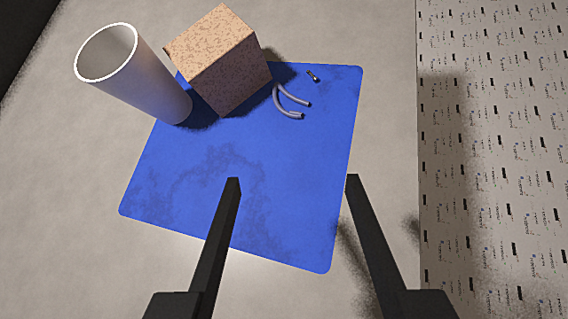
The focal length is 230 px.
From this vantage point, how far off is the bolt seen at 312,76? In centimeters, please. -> Approximately 30.3 cm.
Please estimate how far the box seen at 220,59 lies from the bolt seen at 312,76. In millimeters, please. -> Approximately 121 mm.
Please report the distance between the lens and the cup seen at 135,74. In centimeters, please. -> Approximately 23.6 cm.
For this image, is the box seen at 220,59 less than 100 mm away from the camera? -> Nope.
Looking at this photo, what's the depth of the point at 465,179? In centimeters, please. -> Approximately 97.9 cm.
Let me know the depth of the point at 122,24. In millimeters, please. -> Approximately 245 mm.
